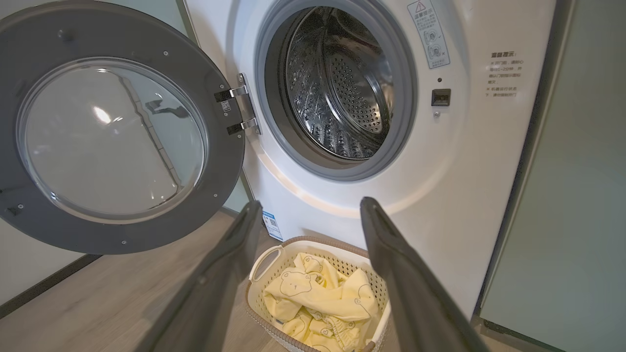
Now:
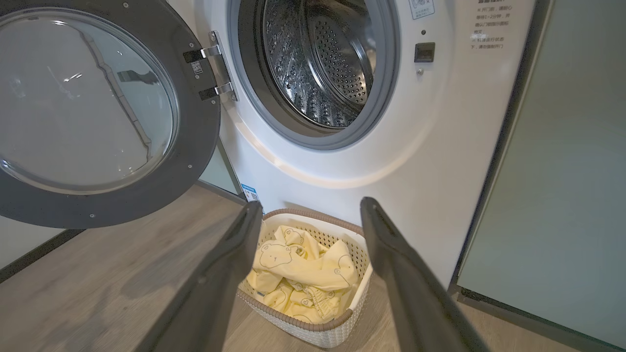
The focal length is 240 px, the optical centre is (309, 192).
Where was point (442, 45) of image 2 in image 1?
[458, 91]
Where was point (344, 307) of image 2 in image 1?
[364, 339]
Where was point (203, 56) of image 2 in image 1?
[232, 96]
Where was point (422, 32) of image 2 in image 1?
[438, 80]
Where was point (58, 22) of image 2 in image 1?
[102, 70]
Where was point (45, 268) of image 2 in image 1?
[69, 288]
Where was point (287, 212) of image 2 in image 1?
[306, 240]
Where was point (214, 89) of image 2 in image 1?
[240, 124]
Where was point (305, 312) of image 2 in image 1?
[325, 342]
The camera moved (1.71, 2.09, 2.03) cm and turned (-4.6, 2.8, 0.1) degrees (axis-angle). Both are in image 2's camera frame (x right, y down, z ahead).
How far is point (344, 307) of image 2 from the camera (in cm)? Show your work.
Match in image 1: (364, 339)
Lens distortion: small
Corrected for the turn = (364, 339) rotated by (4.6, -2.8, -0.1) degrees = (350, 312)
Disparity in x = 350 - 344 = 6 px, too small to triangulate
Depth by eye: about 47.1 cm
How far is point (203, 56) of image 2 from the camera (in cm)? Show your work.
Match in image 1: (232, 96)
Lens distortion: small
Corrected for the turn = (232, 96) rotated by (4.6, -2.8, -0.1) degrees = (216, 71)
Disparity in y = 71 - 56 = 15 px
Pixels from centre = 71 - 192 = -121 px
Depth = (focal length * move down - pixels from centre * move ahead) / disparity = (240 * 2.09 - (-121) * 2.03) / 15 = (501.6 - (-245.63)) / 15 = 747.23 / 15 = 49.8 cm
